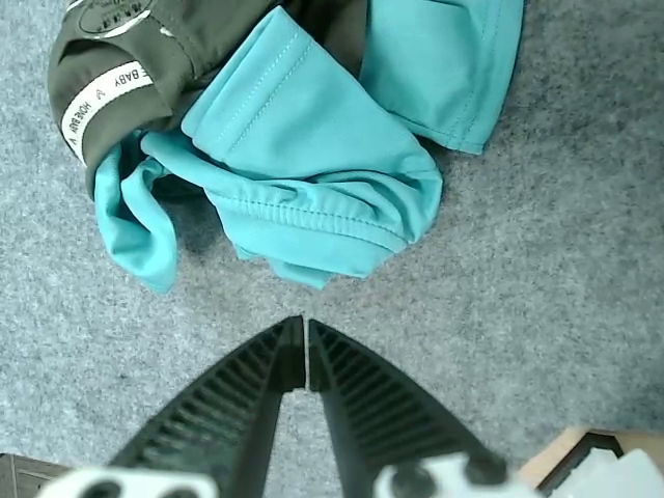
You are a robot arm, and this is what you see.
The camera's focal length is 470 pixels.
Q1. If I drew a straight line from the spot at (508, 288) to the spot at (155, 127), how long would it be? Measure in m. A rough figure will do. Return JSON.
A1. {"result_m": 0.19}

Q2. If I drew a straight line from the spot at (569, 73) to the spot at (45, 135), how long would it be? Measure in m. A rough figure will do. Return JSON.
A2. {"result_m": 0.30}

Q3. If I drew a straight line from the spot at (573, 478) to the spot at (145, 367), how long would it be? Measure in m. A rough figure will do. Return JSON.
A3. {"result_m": 0.26}

